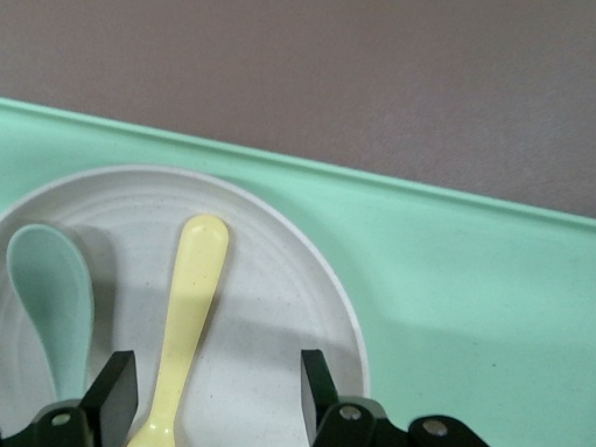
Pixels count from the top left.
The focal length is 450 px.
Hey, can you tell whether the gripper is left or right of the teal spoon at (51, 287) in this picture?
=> right
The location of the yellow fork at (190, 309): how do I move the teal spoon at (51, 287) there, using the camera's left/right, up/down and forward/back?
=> right: 0.063 m; down: 0.011 m; forward: 0.006 m
